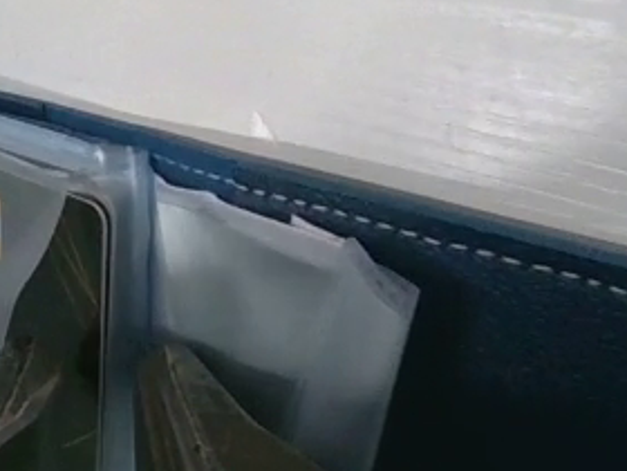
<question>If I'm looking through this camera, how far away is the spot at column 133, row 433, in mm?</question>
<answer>151 millimetres.</answer>
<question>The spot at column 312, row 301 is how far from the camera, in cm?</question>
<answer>12.7 centimetres.</answer>
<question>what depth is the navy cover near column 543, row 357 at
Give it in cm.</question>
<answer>11.4 centimetres.</answer>
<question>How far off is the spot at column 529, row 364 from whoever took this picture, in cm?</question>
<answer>11.5 centimetres.</answer>
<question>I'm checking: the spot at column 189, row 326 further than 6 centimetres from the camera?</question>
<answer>Yes.</answer>
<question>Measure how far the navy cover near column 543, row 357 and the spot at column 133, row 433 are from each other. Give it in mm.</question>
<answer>67 millimetres.</answer>
